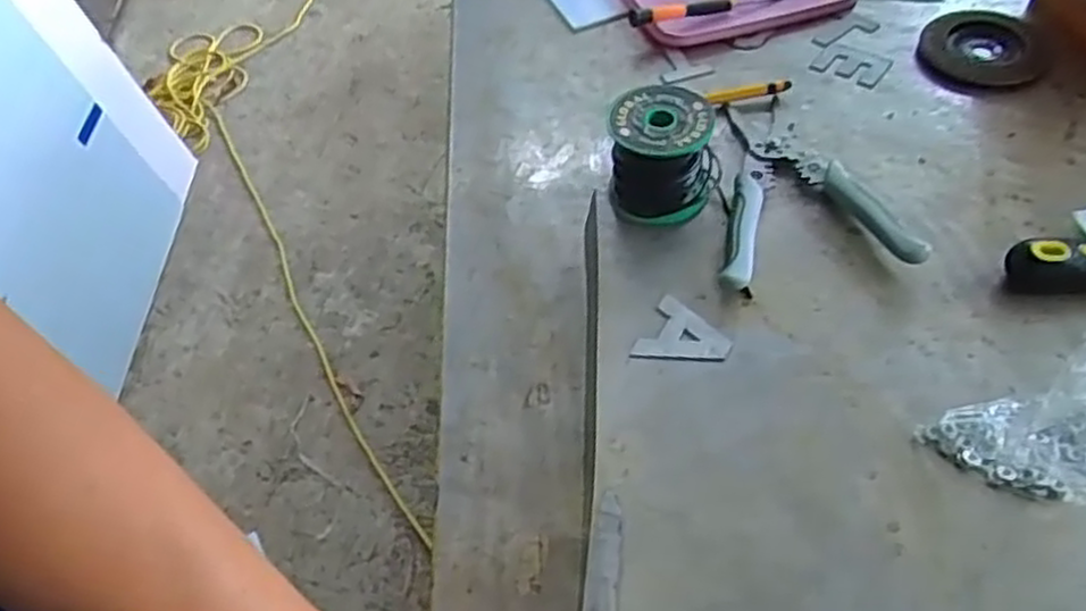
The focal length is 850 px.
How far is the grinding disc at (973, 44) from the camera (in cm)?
69.4
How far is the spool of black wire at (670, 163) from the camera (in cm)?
58.4
